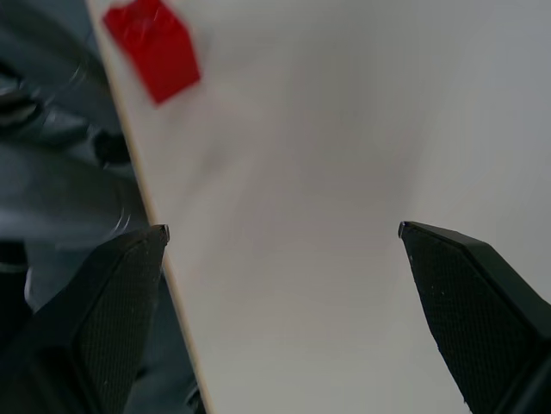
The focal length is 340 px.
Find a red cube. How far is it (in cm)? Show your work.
Location: (144, 28)
Edge pixels: (132, 59), (184, 25)
Size in pixels = √((184 − 132)² + (59 − 25)²) = 62 px
True size ≈ 3.0 cm
Depth = focal length × true size / size in pixels = 340 × 3.0 / 62 = 16.5 cm
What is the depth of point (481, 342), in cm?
6.7
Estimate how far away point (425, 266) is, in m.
0.09
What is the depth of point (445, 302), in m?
0.08
